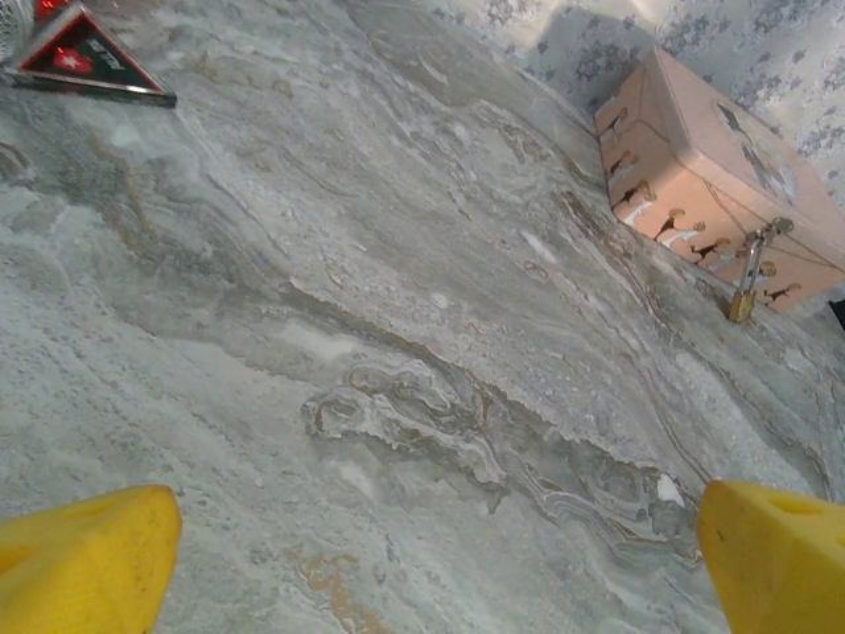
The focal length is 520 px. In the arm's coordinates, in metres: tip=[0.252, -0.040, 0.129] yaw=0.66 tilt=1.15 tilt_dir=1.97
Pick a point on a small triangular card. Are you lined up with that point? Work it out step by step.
Small triangular card: at (74, 58)
Spot straight below the gripper: (263, 598)
Gap right in the picture ~ -0.136 m
Gap up in the picture ~ 0.218 m
Picture right, in the arm's axes = (cos(yaw), sin(yaw)) = (cos(0.66), sin(0.66)) = (0.790, 0.613)
Picture up, in the arm's axes = (-sin(yaw), cos(yaw)) = (-0.613, 0.790)
Move = gap right * picture right + gap up * picture up = -0.136 * (0.790, 0.613) + 0.218 * (-0.613, 0.790) = (-0.241, 0.089) m
Goal = tip + move = (0.252, -0.040) + (-0.241, 0.089) = (0.011, 0.049) m
Distance to move = sqrt((-0.241)**2 + 0.089**2) = 0.257 m
Lined up (within 0.02 m)? 0.257 >= 0.02, so no
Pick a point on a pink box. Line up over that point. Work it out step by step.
Pink box: at (700, 175)
Spot straight below the gripper: (263, 598)
Gap right in the picture ~ 0.270 m
Gap up in the picture ~ 0.308 m
Picture right, in the arm's axes = (cos(yaw), sin(yaw)) = (cos(0.66), sin(0.66)) = (0.790, 0.613)
Picture up, in the arm's axes = (-sin(yaw), cos(yaw)) = (-0.613, 0.790)
Move = gap right * picture right + gap up * picture up = 0.270 * (0.790, 0.613) + 0.308 * (-0.613, 0.790) = (0.024, 0.409) m
Goal = tip + move = (0.252, -0.040) + (0.024, 0.409) = (0.276, 0.369) m
Distance to move = sqrt(0.024**2 + 0.409**2) = 0.410 m
Already lined up (within 0.02 m)? 0.410 >= 0.02, so no
